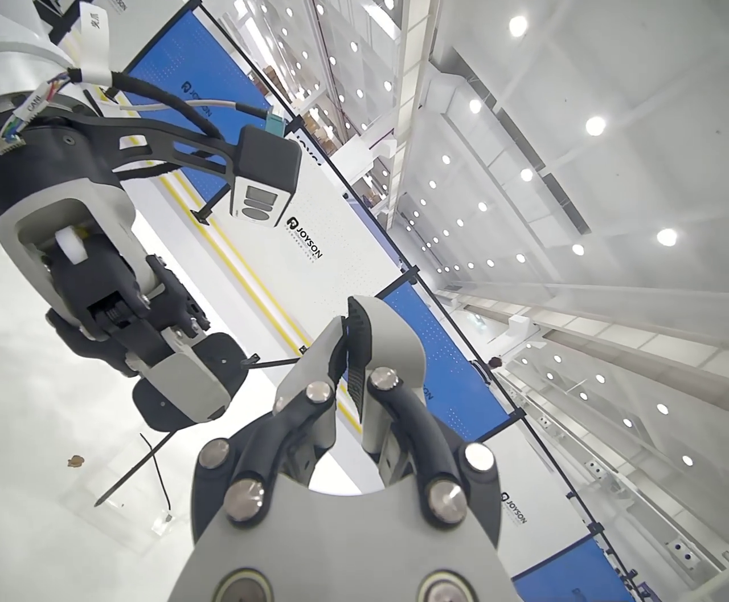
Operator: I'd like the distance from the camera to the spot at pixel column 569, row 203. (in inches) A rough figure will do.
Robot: I'd say 119 inches.
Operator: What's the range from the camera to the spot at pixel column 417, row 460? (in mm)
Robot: Estimated at 64 millimeters.
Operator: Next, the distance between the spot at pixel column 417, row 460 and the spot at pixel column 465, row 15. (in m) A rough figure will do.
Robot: 3.85 meters
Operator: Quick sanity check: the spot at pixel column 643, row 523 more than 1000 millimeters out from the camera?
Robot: yes
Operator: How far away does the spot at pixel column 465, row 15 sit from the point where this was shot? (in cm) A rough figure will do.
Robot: It's 260 centimeters away.
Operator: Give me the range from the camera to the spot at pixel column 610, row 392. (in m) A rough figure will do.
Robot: Looks like 3.68 meters.
